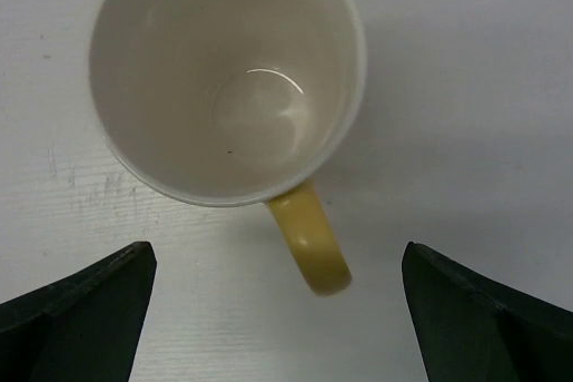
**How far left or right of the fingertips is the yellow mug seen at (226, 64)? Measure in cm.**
2.3 cm left

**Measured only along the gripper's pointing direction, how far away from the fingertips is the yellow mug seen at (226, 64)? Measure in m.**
about 0.088 m

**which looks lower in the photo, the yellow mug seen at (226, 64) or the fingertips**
the fingertips

